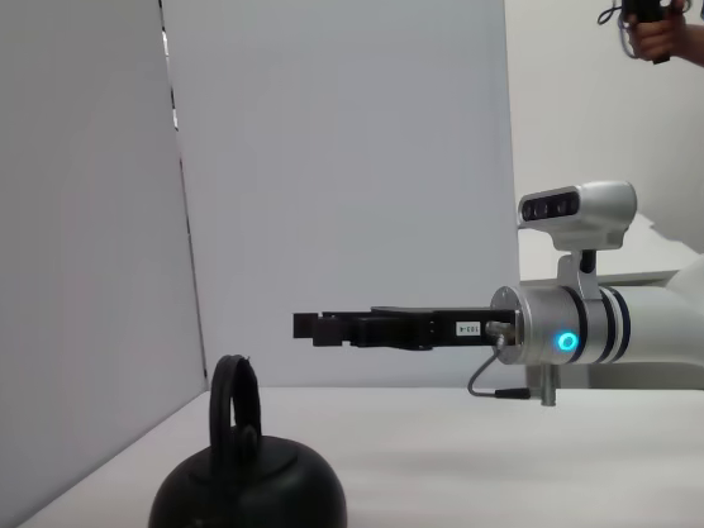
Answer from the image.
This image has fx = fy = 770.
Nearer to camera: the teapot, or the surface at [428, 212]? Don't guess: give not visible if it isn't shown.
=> the teapot
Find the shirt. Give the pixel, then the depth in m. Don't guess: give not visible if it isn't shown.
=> not visible
